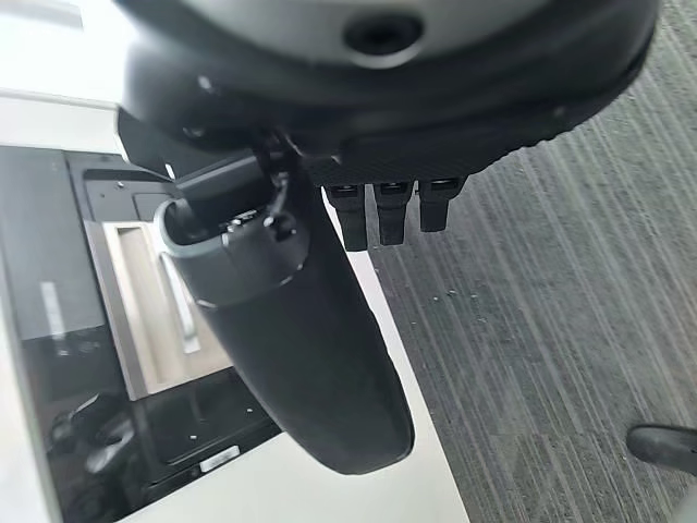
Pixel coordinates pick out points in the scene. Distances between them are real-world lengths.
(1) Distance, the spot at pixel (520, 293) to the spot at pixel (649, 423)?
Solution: 0.275 meters
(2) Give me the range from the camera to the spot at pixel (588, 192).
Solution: 0.540 meters
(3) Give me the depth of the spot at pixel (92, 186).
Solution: 0.531 meters
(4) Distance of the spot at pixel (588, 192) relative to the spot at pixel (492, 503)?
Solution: 0.683 meters
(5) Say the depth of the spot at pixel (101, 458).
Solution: 0.429 meters
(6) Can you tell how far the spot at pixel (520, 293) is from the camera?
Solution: 0.637 meters
